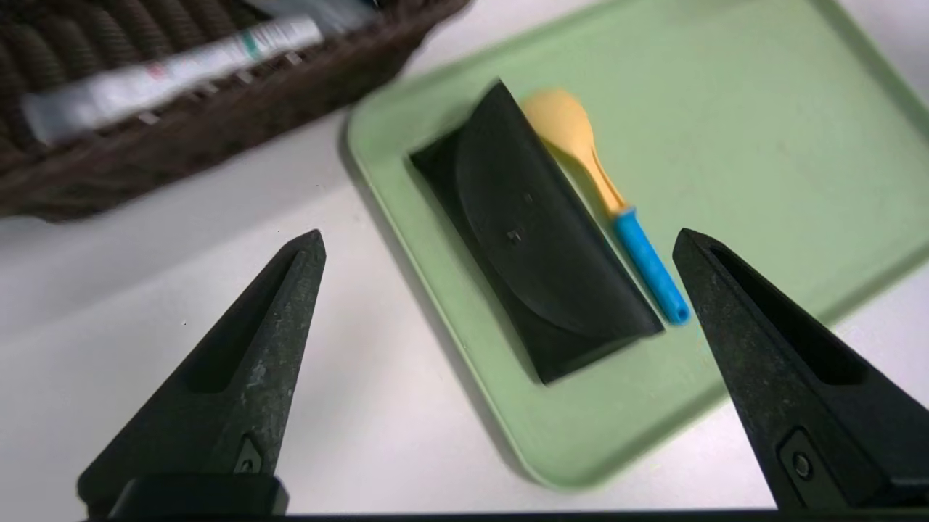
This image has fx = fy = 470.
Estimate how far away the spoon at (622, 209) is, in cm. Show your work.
Actual size ≈ 15.8 cm
Edges: (540, 92), (680, 292)
Apparent size = √((680 - 540)² + (292 - 92)²) = 244 px
Depth = focal length × actual size / apparent size = 470 × 15.8 / 244 = 30.4 cm
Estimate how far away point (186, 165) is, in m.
0.26
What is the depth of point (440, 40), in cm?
32.5
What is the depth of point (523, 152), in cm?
26.4
